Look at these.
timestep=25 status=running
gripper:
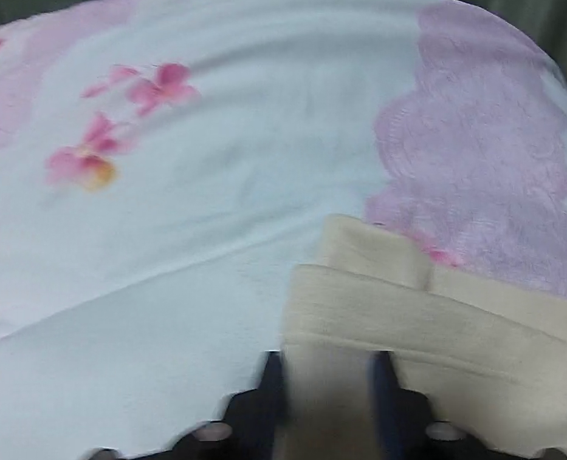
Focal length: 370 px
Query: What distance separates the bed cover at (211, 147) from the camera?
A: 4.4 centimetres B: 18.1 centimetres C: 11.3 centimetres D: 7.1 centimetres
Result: B: 18.1 centimetres
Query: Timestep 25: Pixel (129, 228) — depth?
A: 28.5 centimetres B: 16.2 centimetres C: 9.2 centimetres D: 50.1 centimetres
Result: B: 16.2 centimetres
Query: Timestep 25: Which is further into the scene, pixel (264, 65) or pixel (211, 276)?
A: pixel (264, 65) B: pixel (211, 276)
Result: A: pixel (264, 65)
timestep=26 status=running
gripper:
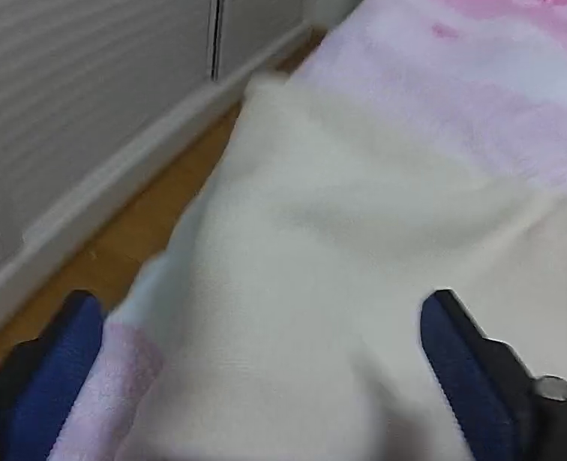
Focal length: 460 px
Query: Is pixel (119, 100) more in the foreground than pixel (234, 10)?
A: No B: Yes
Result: B: Yes
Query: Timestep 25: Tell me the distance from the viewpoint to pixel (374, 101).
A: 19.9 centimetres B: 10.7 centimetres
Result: A: 19.9 centimetres
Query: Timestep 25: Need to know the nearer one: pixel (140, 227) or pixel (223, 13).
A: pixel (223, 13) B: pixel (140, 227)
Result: B: pixel (140, 227)
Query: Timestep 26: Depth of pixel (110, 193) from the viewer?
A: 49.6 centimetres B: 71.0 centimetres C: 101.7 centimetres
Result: C: 101.7 centimetres
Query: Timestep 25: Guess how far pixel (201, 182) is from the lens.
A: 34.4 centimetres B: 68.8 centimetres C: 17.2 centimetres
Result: C: 17.2 centimetres
